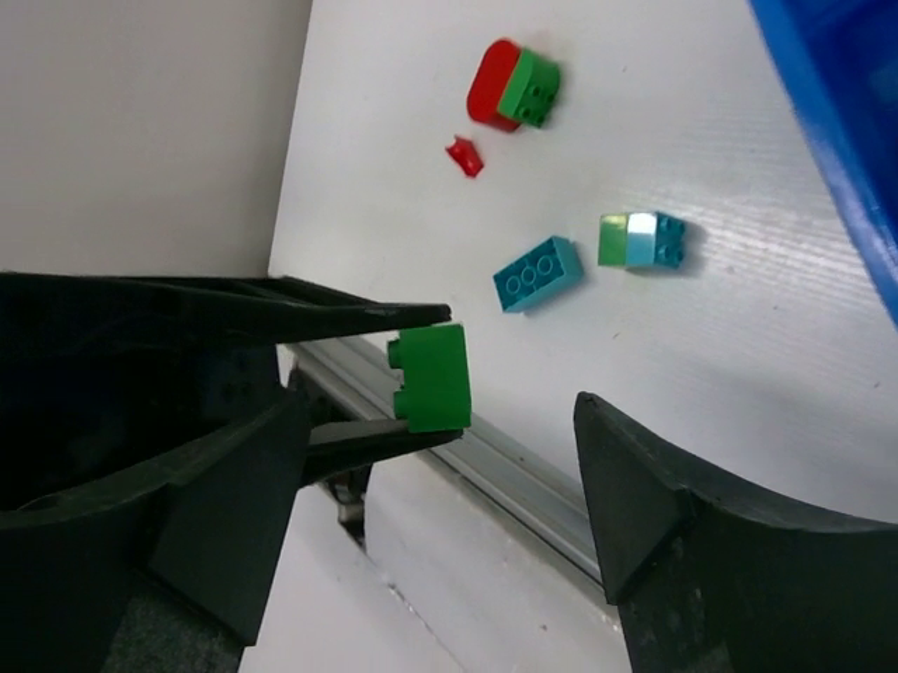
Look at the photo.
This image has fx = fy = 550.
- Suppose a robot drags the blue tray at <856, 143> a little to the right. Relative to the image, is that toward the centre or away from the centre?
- away from the centre
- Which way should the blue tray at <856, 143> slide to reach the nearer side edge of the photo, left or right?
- right
